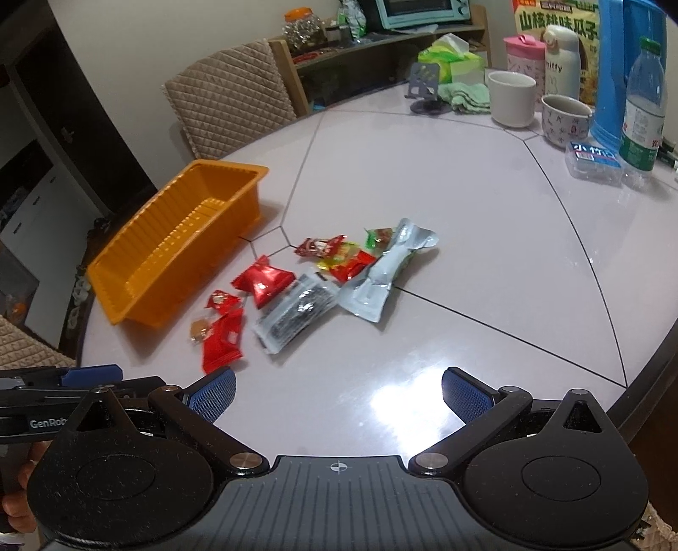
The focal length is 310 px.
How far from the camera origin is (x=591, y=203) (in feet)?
0.979

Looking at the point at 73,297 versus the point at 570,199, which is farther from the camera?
the point at 73,297

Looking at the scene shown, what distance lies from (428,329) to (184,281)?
0.294 meters

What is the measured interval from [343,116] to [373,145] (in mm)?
168

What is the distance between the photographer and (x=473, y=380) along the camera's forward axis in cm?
11.2

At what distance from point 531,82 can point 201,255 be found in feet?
1.906

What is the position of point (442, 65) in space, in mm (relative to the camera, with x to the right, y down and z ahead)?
(220, -481, 517)

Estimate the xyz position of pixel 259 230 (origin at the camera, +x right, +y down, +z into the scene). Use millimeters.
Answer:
(-108, -87, 421)

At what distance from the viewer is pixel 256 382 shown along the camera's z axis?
0.287 metres

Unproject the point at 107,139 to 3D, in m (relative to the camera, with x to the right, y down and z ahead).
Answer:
(-2.107, -1.408, 2.072)

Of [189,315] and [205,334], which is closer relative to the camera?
[205,334]

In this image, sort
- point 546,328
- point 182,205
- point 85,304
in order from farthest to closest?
1. point 85,304
2. point 182,205
3. point 546,328

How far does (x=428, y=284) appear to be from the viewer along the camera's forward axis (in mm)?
299

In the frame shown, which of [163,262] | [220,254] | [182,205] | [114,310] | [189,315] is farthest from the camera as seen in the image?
[182,205]

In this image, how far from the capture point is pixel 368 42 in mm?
887

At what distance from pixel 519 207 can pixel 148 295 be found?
449mm

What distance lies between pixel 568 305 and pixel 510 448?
0.259 metres

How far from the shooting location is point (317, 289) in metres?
0.304

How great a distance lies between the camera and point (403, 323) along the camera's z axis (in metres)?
0.283

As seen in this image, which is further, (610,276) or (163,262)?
(163,262)

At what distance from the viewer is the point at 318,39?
0.973 m

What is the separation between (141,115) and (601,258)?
1.605 metres

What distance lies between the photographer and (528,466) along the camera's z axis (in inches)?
1.95
